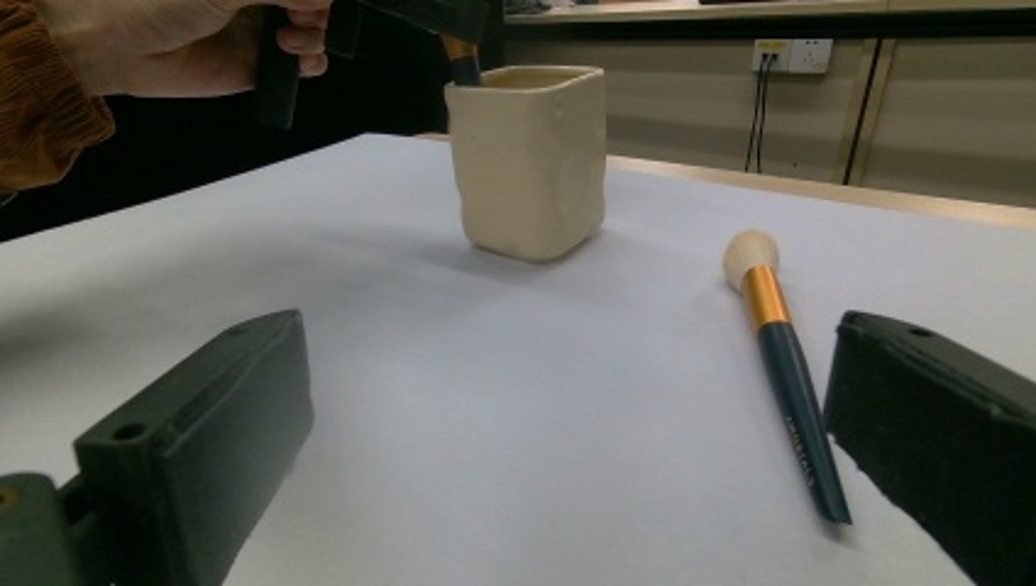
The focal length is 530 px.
Q1. Looking at the picture, what's the actual width of the cream square cup?
A1. 97 mm.

Q2. Depth to the cream square cup, please.
A2. 292 mm.

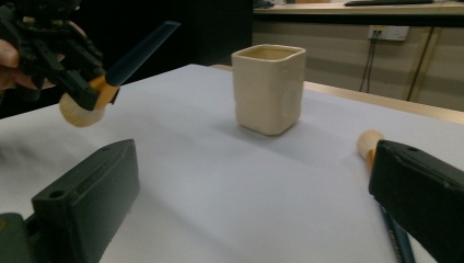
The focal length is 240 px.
Q3. Depth to the cream square cup, please.
A3. 282 mm.

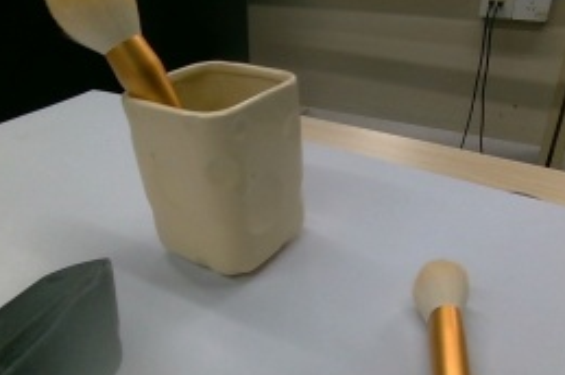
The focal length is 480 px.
Q4. Depth to the cream square cup, please.
A4. 241 mm.

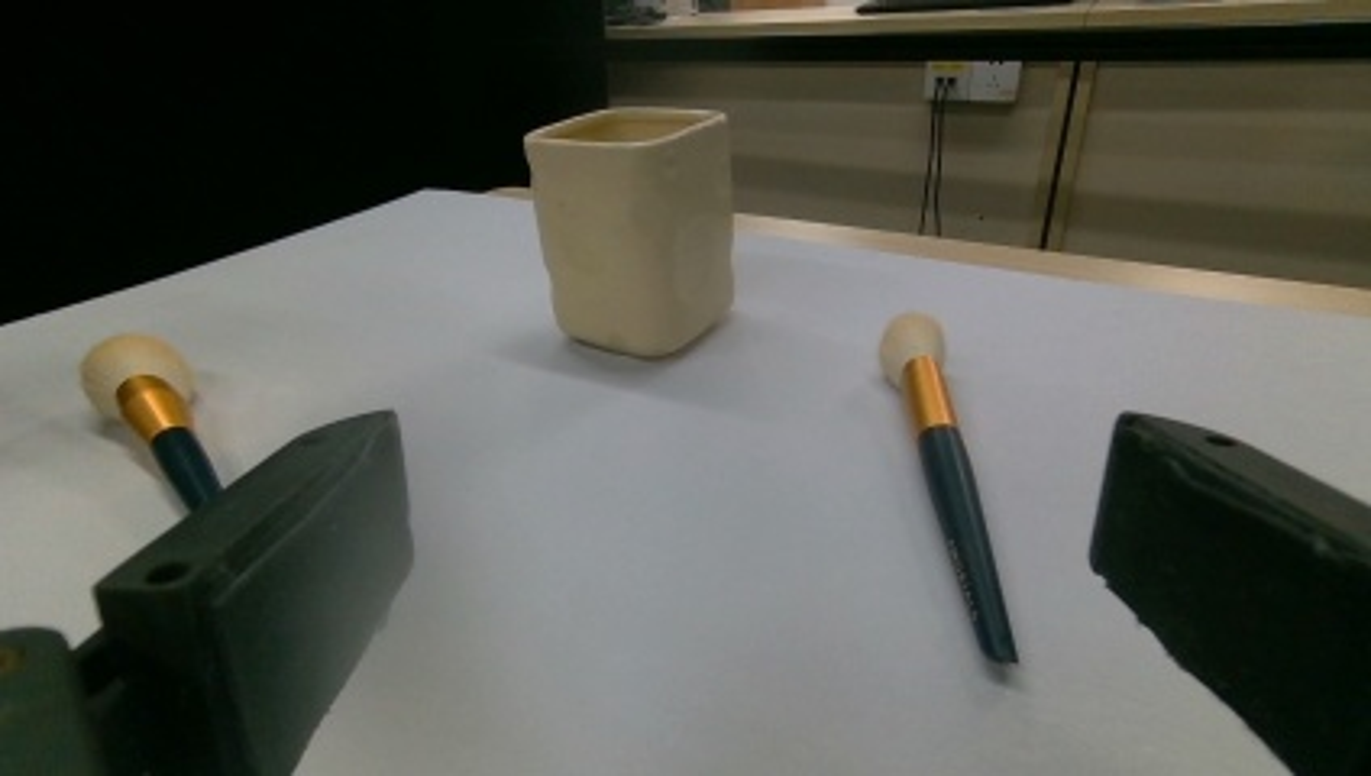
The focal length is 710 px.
Q5. Depth to the cup at [632, 169], please.
A5. 304 mm.

